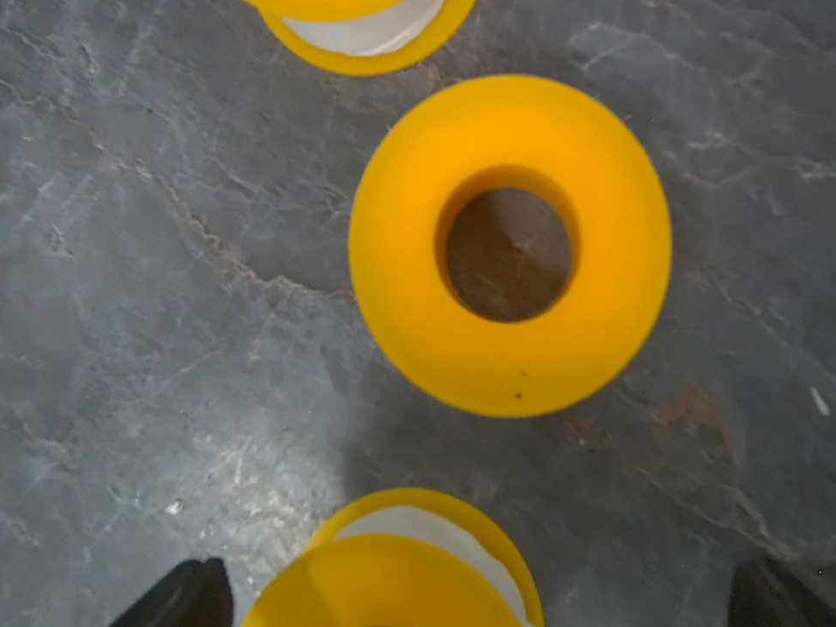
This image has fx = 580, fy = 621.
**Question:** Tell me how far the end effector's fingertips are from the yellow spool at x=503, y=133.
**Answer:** 7.3cm

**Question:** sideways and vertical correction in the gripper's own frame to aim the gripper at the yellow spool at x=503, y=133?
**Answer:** right by 0.4cm / up by 6.0cm

